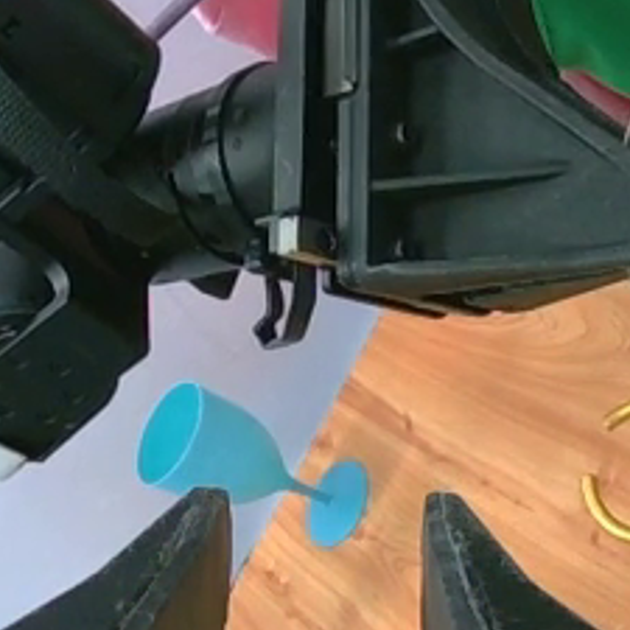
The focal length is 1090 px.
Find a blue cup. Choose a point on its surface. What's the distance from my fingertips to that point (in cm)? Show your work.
Where the fingertips would meet: at (322, 519), depth ≈ 14.9 cm
Blue cup: at (200, 441), depth ≈ 78.0 cm
Ahead = object depth − fingertip depth = 78.0 − 14.9 = 63.1 cm
Right of the fingertips ≈ -11.5 cm
Down from the fingertips ≈ 2.7 cm
Distance = √(ahead² + right² + down²) = √(63.1² + (-11.5)² + 2.7²) = 64.2 cm
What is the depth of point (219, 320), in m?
0.963
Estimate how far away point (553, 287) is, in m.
0.268
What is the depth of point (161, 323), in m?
0.937
